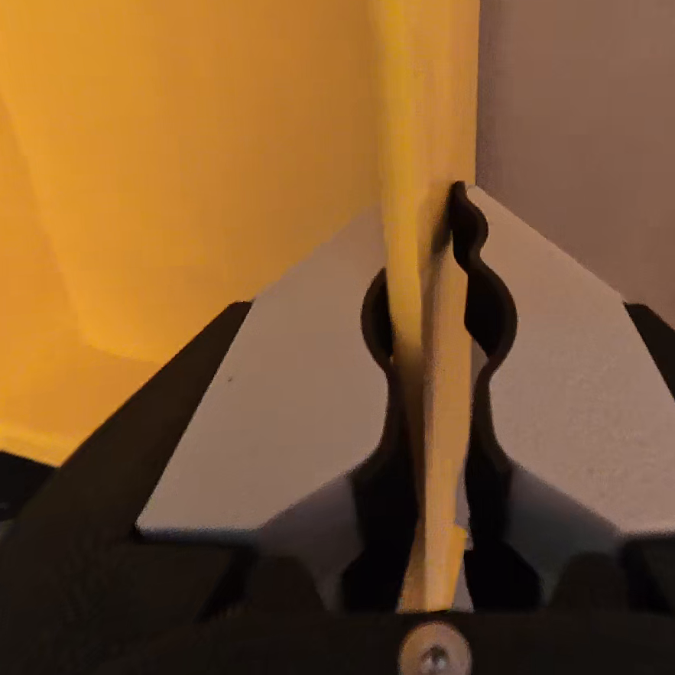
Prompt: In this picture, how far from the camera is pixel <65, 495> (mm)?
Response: About 78 mm

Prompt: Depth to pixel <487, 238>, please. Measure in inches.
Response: About 4.1 in

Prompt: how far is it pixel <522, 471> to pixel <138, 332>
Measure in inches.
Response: About 9.1 in

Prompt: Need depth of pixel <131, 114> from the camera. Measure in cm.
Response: About 21.8 cm

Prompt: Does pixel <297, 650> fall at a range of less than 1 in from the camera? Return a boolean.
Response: False

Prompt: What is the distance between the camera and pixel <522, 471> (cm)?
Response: About 7.0 cm

